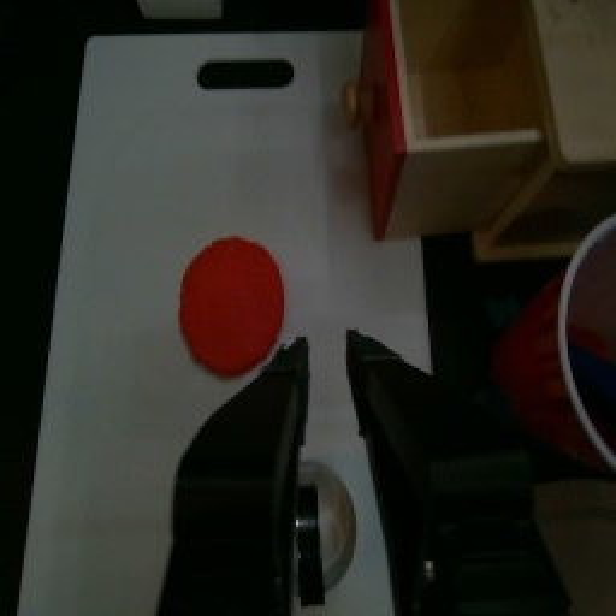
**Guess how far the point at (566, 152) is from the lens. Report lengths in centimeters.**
About 17.1 centimeters.

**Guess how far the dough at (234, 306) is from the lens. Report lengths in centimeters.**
About 23.8 centimeters.

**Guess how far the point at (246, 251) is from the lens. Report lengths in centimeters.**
About 24.5 centimeters.

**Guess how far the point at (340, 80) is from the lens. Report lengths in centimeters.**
About 28.6 centimeters.

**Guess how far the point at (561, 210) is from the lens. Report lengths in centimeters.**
About 21.6 centimeters.

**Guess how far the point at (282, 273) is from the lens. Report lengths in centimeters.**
About 25.3 centimeters.

